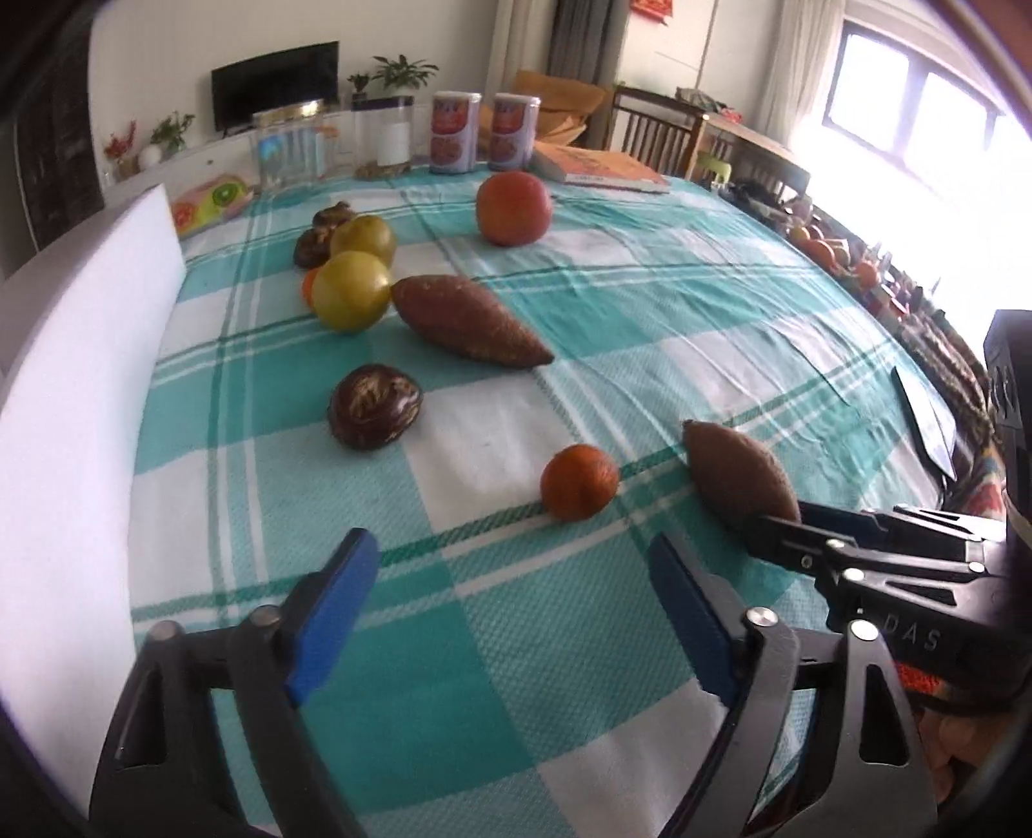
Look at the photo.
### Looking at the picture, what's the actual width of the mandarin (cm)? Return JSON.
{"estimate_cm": 3.4}

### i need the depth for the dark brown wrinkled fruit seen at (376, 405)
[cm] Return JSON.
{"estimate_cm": 17.1}

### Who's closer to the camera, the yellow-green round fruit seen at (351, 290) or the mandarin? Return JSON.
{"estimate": "mandarin"}

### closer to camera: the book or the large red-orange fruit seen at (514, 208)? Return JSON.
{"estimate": "large red-orange fruit"}

